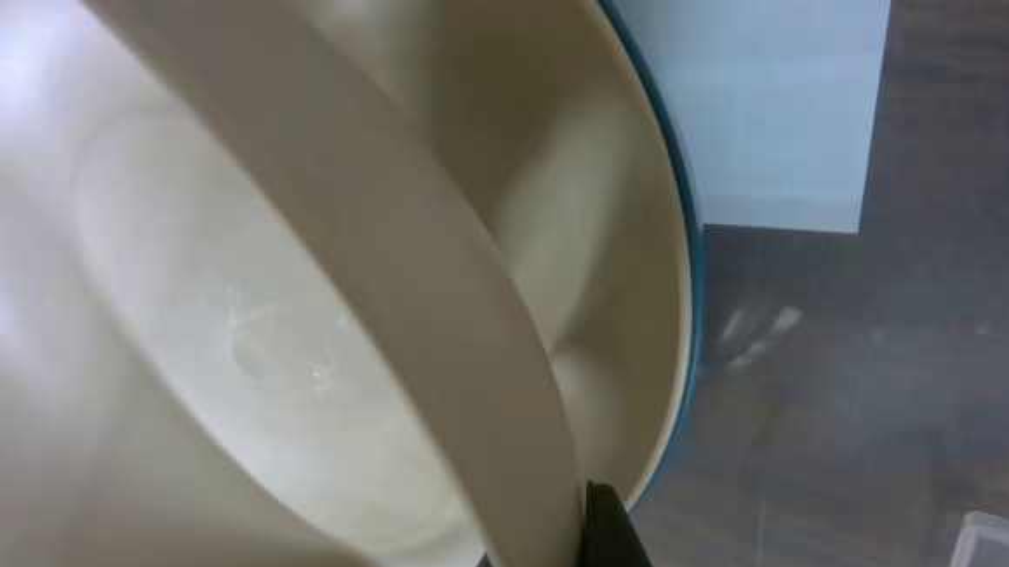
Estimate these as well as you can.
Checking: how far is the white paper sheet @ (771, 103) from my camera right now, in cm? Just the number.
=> 14.9
